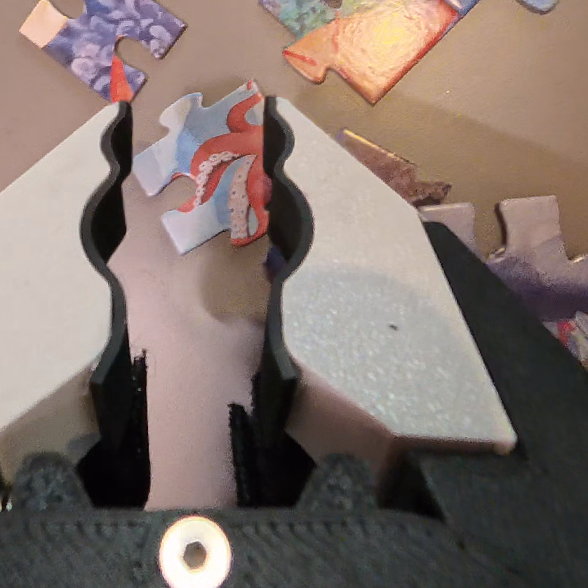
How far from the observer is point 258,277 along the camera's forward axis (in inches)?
6.73

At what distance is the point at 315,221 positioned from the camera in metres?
0.095

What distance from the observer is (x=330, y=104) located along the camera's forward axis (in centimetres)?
16.1

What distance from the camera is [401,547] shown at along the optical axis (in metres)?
0.058

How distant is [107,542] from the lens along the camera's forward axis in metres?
0.054

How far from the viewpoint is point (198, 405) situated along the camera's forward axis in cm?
17.8

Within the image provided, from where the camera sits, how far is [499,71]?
15.7 centimetres

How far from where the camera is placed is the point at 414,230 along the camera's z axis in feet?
0.314

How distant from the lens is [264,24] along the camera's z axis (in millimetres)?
158
